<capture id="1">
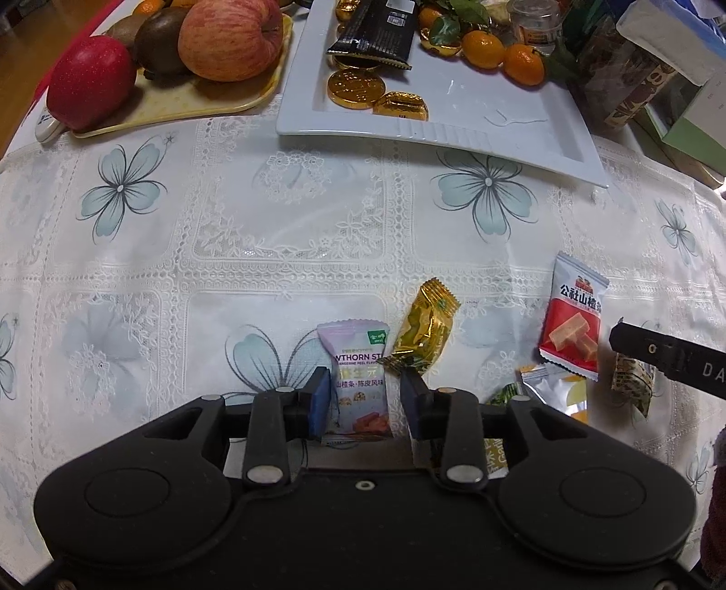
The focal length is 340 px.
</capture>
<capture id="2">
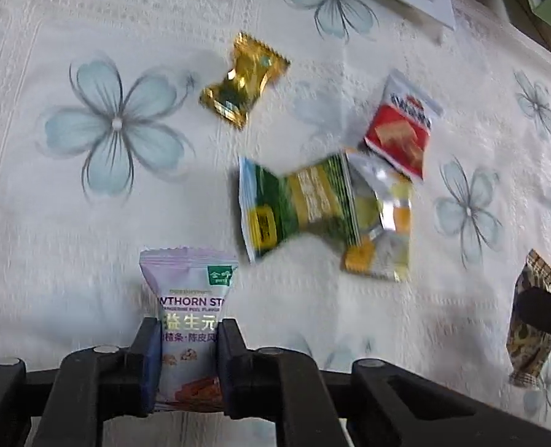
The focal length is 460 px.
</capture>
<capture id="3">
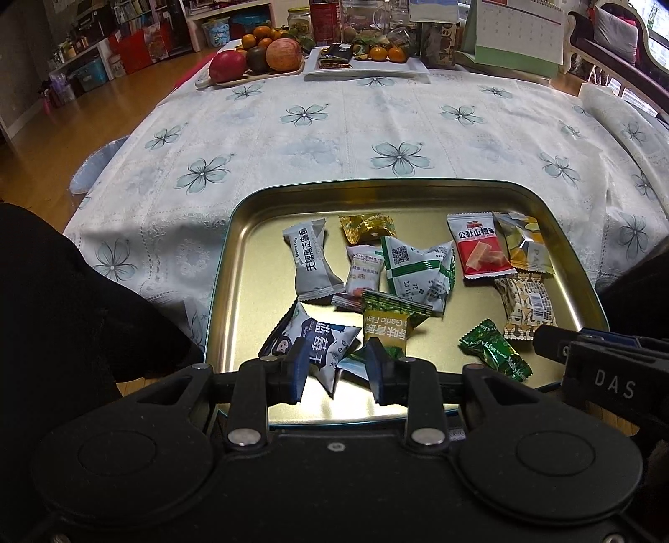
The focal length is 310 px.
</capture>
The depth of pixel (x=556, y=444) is 5 centimeters.
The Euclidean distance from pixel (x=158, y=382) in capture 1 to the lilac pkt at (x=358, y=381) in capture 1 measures 11 centimeters.
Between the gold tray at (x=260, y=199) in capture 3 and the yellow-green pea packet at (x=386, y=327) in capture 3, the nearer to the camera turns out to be the yellow-green pea packet.
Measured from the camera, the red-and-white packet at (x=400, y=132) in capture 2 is 29 centimeters away.
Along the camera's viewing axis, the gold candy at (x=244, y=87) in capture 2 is 24 centimeters out.
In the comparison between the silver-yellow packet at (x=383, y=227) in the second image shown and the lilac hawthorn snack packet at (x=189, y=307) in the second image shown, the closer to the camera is the lilac hawthorn snack packet.
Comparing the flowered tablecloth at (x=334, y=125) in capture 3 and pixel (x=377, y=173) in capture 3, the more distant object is the flowered tablecloth at (x=334, y=125) in capture 3.
